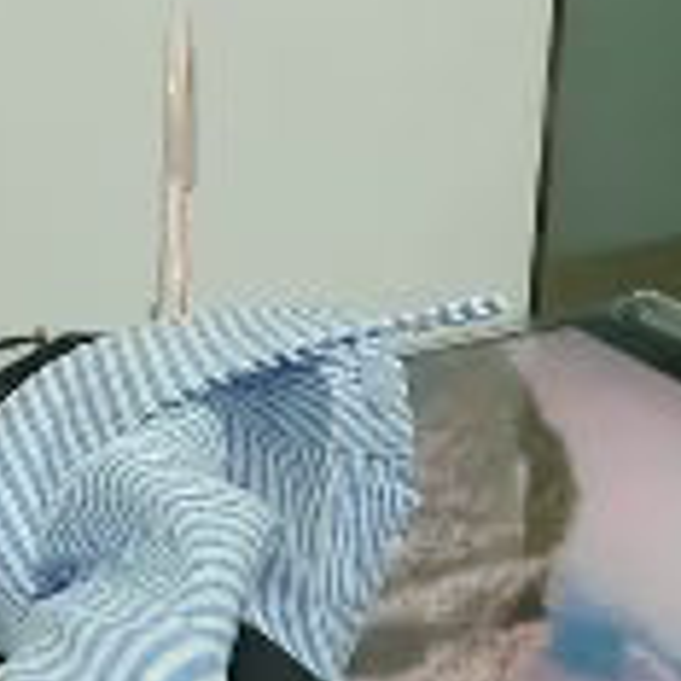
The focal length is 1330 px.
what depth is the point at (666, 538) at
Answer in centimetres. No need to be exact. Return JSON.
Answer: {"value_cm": 107}
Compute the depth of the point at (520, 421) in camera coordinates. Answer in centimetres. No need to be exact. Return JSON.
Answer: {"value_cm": 129}
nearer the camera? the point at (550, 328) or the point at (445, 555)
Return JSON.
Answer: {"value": "point at (445, 555)"}
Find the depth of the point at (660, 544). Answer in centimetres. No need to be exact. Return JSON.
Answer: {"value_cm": 106}
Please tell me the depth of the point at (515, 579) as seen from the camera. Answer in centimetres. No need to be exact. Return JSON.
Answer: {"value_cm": 100}
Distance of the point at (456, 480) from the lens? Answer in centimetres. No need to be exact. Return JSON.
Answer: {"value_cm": 116}
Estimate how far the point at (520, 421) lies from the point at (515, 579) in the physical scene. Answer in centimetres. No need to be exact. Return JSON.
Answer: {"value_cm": 31}
